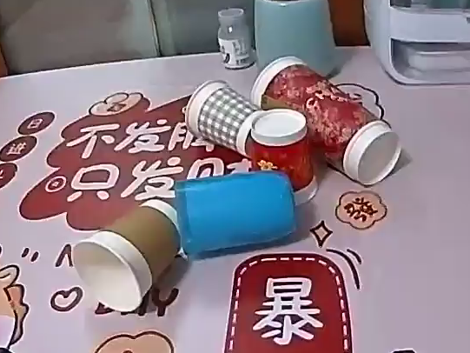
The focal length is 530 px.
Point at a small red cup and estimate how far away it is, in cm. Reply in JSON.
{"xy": [280, 144], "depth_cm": 49.2}
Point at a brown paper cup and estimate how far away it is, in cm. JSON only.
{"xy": [125, 257], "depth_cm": 41.4}
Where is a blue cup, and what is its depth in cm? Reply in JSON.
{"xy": [236, 210], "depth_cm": 45.9}
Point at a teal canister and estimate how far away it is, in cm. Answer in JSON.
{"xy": [289, 7], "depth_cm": 65.5}
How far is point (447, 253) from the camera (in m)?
0.446
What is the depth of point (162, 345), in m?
0.420
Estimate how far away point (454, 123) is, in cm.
60.3
